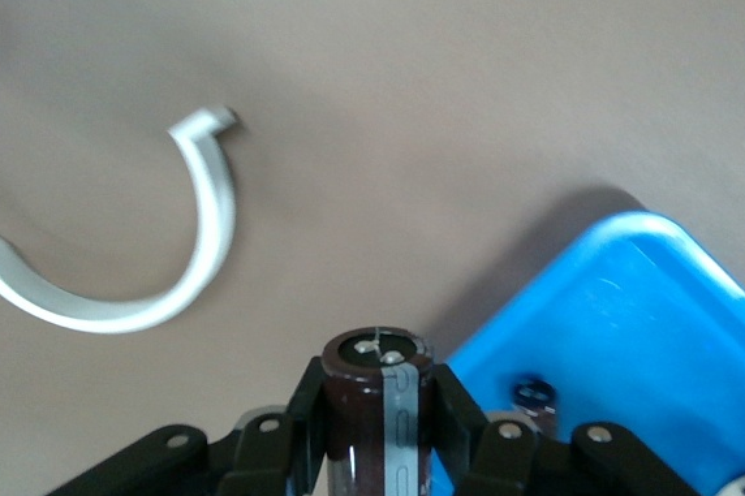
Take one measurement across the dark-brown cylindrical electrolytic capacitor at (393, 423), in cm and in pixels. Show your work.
True size ≈ 2.7 cm
Edges: (328, 423), (430, 423)
Apparent size = 430 - 328 = 102 px
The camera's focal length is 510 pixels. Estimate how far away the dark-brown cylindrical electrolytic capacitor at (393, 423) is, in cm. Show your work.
Distance = focal length * true size / apparent size = 510 * 2.7 / 102 = 13.5 cm
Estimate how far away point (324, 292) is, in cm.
32.2
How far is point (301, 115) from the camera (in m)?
0.290
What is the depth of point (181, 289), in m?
0.297
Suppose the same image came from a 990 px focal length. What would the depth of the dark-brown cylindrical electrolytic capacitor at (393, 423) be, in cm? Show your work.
Distance = focal length * true size / apparent size = 990 * 2.7 / 102 = 26.2 cm
